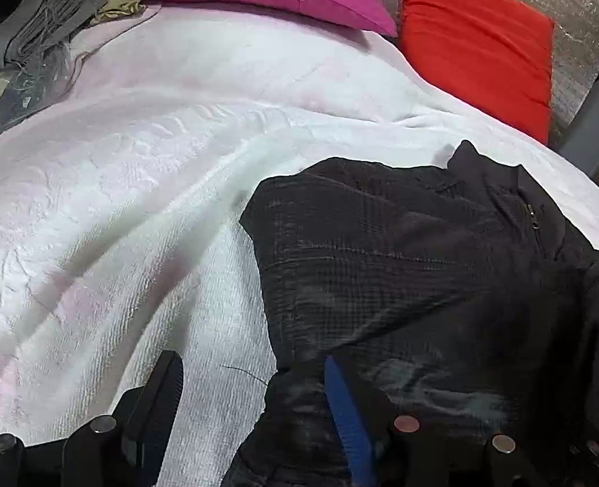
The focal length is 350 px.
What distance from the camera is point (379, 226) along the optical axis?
0.198 metres

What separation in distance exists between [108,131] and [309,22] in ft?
0.911

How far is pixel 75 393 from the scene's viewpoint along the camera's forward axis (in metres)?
0.132

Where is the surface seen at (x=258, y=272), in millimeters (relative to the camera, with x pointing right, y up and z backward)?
(-24, -18, -204)

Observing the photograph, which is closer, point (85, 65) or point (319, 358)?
point (319, 358)

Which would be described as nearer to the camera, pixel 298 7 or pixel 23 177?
pixel 23 177

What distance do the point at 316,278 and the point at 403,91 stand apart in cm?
35.9

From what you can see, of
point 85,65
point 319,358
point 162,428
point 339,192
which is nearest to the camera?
point 162,428

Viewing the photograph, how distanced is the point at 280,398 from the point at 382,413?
0.063m

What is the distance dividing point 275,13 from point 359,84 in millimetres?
140

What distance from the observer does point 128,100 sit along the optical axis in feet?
1.146

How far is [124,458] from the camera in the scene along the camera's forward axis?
0.061 metres

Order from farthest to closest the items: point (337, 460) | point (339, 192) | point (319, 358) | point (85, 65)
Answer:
point (85, 65), point (339, 192), point (319, 358), point (337, 460)

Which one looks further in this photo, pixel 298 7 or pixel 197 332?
pixel 298 7

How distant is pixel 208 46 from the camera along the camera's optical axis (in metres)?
0.358

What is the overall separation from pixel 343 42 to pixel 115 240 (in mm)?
362

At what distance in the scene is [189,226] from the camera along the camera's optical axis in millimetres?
209

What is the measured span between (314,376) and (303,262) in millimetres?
61

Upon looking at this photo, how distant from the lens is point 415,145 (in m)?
0.389

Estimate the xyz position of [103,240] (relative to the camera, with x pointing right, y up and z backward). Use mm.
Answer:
(-125, 3, -195)

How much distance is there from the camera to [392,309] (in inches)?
6.70

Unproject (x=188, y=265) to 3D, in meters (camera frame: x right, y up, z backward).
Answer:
(-0.064, -0.013, -0.192)

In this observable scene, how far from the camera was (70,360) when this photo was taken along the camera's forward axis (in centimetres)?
14.6
